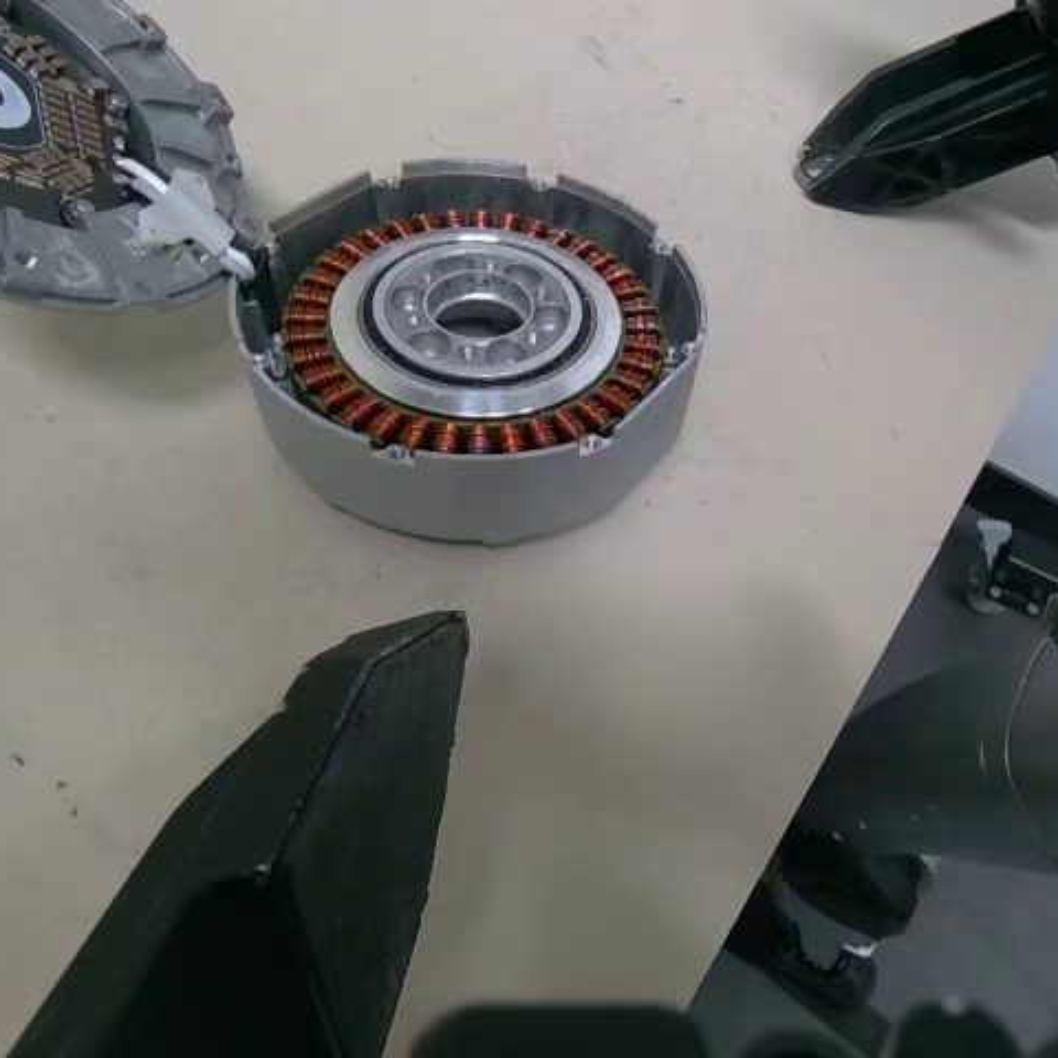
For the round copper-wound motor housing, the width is 8.8 centimetres.
